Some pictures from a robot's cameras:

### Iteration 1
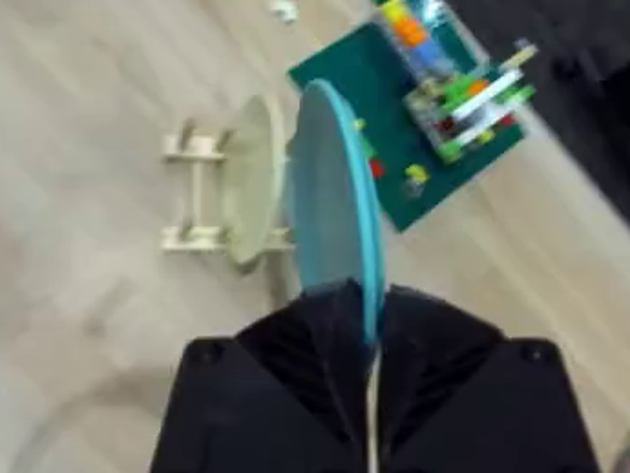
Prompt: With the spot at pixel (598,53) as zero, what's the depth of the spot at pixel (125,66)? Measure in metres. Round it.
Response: -1.25m

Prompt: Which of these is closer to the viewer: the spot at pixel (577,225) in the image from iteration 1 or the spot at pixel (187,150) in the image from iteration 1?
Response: the spot at pixel (187,150) in the image from iteration 1


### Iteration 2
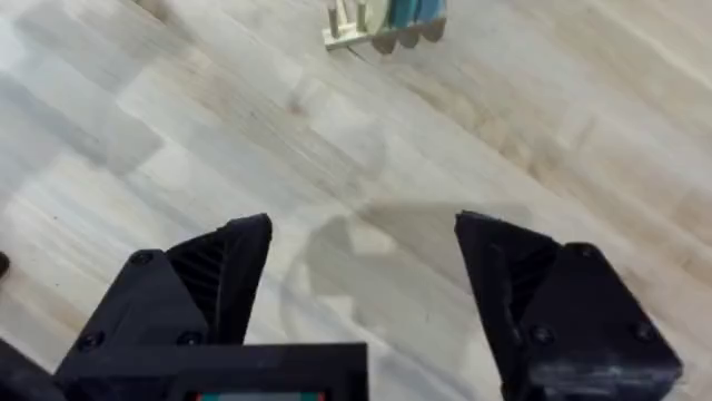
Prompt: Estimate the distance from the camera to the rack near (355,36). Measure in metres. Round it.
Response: 0.40m

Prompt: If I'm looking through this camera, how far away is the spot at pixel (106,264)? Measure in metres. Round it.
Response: 0.42m

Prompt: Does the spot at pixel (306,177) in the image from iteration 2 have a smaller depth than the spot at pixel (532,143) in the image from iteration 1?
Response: yes

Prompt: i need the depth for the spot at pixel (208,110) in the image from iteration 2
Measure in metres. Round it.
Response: 0.42m

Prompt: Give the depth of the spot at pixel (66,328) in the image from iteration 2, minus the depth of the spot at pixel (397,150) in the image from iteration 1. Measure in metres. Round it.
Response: -0.14m

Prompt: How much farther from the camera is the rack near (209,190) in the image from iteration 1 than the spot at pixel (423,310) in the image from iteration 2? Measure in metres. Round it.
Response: 0.09m

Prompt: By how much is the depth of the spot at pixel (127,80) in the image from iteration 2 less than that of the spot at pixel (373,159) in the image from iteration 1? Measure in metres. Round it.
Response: 0.13m

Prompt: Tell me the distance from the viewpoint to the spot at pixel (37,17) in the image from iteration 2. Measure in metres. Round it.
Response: 0.42m

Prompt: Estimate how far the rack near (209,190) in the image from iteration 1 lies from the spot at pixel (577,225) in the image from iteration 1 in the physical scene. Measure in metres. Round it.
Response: 0.34m

